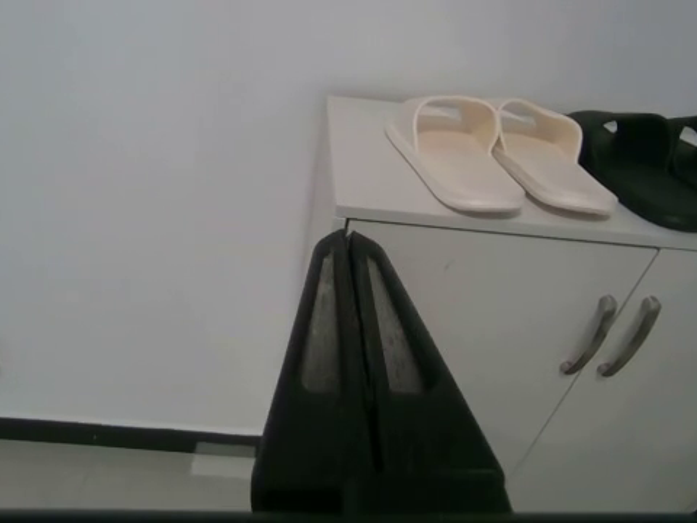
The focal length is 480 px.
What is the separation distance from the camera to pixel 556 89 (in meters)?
0.66

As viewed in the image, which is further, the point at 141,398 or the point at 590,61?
the point at 141,398

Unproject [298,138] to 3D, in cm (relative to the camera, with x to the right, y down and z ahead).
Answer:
(-7.0, -16.7, 63.8)

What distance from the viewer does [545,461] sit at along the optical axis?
60.4 centimetres

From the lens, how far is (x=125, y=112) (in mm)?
598

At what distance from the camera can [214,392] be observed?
2.933 ft

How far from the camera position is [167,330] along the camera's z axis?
0.80 m

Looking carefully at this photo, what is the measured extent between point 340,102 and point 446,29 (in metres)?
0.16

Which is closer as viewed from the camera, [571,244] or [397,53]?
[571,244]

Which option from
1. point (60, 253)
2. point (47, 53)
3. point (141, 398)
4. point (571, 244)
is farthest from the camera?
point (141, 398)

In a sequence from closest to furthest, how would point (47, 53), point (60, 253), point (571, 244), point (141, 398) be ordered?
1. point (571, 244)
2. point (47, 53)
3. point (60, 253)
4. point (141, 398)

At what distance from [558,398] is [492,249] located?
235mm

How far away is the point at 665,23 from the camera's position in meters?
0.64

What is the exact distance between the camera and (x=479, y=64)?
631mm

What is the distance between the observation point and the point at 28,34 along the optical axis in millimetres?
538

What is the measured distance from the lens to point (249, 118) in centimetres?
61.9

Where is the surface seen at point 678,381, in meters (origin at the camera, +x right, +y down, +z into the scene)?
(0.352, 0.129, 0.530)

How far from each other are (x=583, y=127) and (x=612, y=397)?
0.966 ft

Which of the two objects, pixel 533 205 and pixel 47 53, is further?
pixel 47 53

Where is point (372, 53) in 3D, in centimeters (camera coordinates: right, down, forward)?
(2.8, -26.5, 60.3)

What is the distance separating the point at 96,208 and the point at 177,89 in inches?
8.66

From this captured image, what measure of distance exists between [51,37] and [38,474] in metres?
0.82

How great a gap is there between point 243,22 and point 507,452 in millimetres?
619
